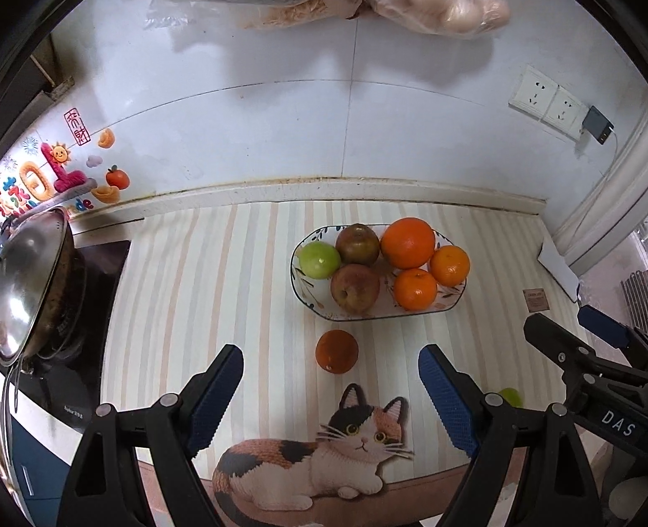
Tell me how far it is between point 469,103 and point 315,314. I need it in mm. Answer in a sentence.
The direct distance between point 469,103 and point 315,314 works out to 408 millimeters.
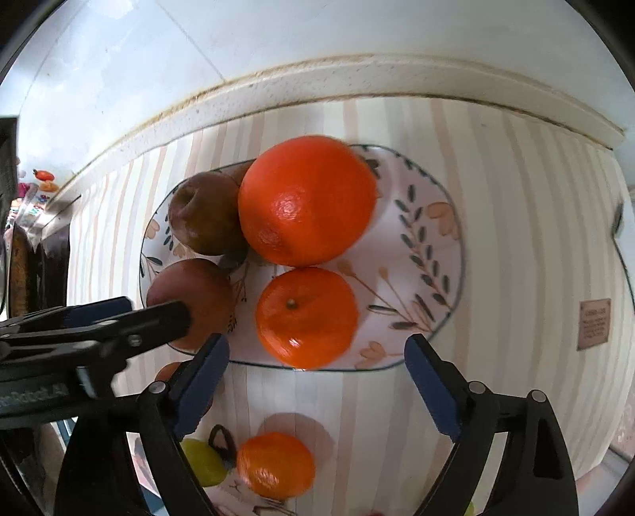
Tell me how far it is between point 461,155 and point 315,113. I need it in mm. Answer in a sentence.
The direct distance between point 461,155 and point 315,113 works out to 141 millimeters.
